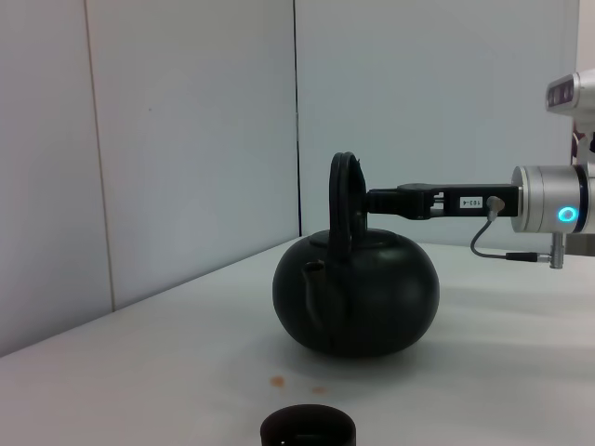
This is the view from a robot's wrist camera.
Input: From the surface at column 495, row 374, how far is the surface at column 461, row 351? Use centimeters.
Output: 4.5 cm
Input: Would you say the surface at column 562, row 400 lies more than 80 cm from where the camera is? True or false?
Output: False
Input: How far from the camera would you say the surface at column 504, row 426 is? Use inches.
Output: 14.0 in
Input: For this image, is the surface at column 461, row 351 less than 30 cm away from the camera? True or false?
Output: False
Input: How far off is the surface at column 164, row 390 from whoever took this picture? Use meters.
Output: 0.424 m
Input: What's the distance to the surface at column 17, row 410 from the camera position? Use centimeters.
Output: 40.4 cm
